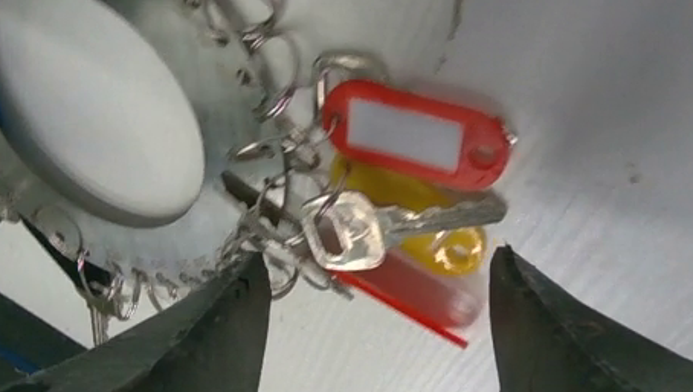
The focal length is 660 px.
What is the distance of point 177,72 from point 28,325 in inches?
8.03

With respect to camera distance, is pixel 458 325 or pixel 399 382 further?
pixel 399 382

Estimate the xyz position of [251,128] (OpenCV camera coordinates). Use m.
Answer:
(-0.027, -0.019, 0.187)

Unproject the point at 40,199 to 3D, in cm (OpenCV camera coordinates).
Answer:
(-11.2, 0.1, 24.9)

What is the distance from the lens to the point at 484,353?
19.8cm

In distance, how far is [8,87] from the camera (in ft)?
0.759

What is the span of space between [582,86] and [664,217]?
37 millimetres

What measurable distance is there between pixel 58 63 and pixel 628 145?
172 mm

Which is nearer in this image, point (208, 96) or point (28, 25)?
point (208, 96)

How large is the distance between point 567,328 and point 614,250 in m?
0.074

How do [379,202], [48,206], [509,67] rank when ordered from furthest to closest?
[48,206]
[379,202]
[509,67]

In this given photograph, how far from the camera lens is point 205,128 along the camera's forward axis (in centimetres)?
19.4

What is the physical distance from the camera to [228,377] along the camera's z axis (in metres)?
0.105

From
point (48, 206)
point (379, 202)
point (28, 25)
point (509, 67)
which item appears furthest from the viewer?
point (48, 206)

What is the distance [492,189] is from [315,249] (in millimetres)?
54

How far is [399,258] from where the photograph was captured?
190 millimetres

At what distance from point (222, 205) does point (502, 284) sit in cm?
11.3

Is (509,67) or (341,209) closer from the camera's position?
(509,67)

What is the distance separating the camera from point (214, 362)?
0.318ft

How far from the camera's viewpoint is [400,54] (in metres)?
0.156

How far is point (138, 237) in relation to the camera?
242 millimetres

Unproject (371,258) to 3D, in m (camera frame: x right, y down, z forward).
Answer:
(0.007, 0.017, 0.181)

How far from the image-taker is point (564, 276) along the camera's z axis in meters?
0.170
